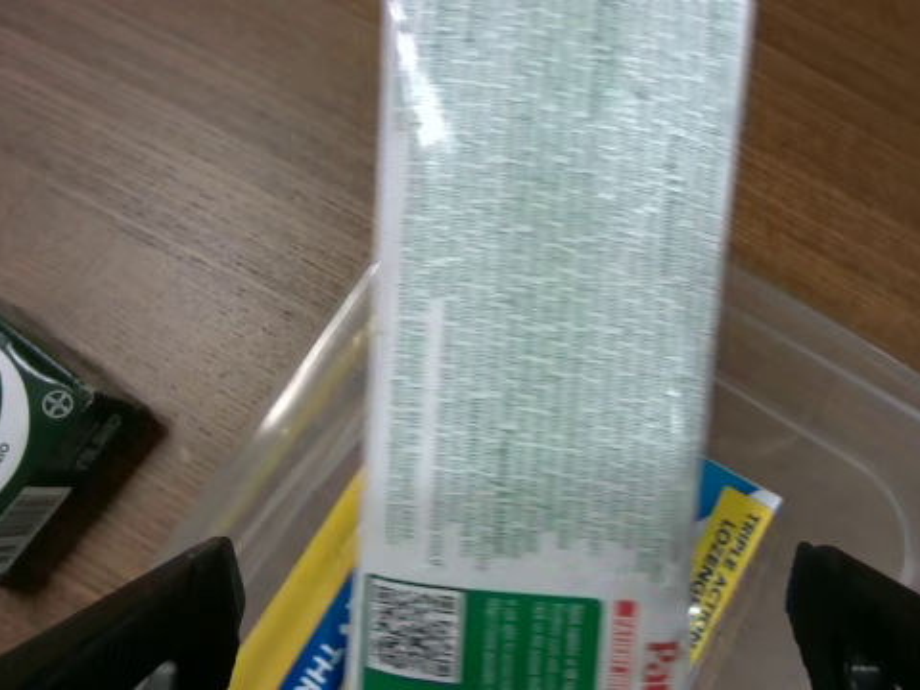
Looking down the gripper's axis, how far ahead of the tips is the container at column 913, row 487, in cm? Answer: about 9.6 centimetres
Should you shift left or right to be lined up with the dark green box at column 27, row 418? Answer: left
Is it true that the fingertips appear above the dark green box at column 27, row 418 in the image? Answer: no
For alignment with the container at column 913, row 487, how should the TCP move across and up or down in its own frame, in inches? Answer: right 5.0 inches and down 2.3 inches
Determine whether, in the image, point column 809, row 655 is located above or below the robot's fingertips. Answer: below
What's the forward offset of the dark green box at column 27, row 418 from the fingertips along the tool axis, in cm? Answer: about 7.5 centimetres
